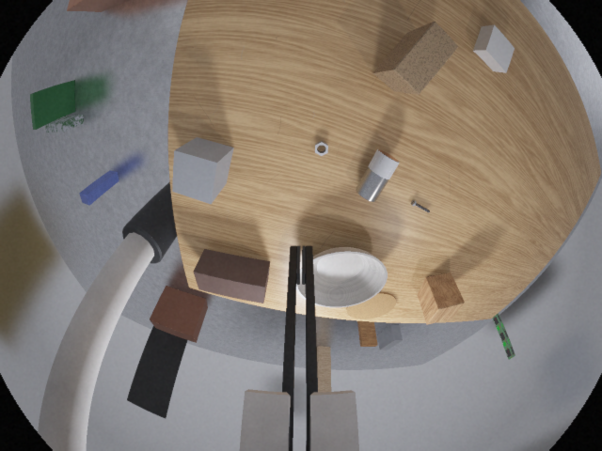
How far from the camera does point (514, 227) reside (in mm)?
243

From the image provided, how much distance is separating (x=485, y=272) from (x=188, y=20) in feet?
2.064

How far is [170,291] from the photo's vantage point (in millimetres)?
2013

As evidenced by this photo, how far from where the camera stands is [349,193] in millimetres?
232

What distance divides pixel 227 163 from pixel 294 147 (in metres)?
0.072

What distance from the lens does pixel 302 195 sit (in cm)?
23.7

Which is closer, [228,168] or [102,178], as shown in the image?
[228,168]

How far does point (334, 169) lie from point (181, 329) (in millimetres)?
2288

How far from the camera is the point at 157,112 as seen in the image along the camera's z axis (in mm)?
932

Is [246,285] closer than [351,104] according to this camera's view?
No

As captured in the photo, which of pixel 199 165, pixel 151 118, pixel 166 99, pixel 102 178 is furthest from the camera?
pixel 102 178

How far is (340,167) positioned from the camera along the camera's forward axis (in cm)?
21.4

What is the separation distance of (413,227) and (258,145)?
0.223m

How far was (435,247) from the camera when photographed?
10.92 inches

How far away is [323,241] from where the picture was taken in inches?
10.92

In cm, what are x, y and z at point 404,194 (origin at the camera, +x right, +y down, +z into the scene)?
(12.5, -3.8, 22.7)

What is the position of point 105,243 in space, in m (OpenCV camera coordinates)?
(-2.339, 0.220, 1.717)
